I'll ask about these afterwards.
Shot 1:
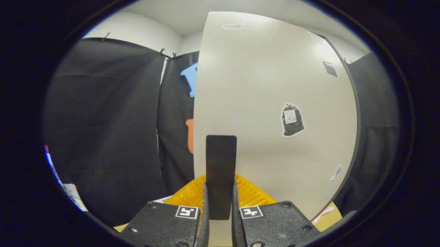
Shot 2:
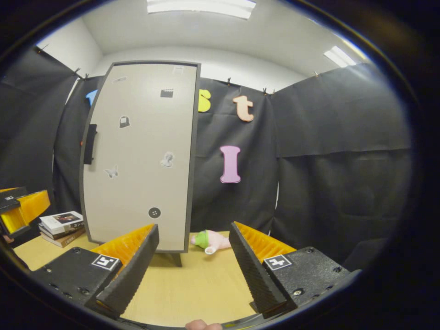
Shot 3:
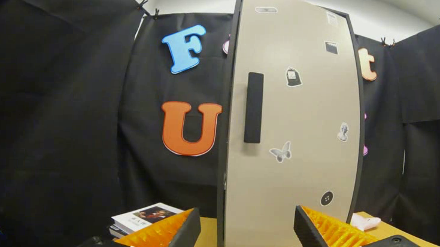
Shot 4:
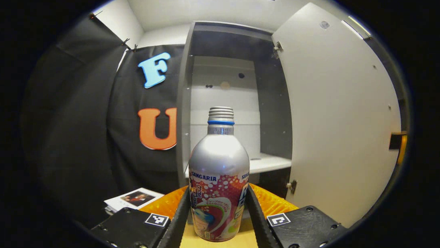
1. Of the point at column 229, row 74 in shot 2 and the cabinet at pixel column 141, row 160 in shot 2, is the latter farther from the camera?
No.
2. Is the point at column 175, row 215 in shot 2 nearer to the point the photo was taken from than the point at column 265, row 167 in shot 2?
Yes.
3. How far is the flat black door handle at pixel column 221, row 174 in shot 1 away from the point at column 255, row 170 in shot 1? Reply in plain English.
About 5.4cm, straight-line.
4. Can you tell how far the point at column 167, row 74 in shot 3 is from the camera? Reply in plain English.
It's roughly 93.3cm from the lens.
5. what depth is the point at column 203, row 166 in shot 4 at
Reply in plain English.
Its depth is about 9.1cm.
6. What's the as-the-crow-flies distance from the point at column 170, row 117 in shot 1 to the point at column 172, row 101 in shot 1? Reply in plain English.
I'd say 13.6cm.
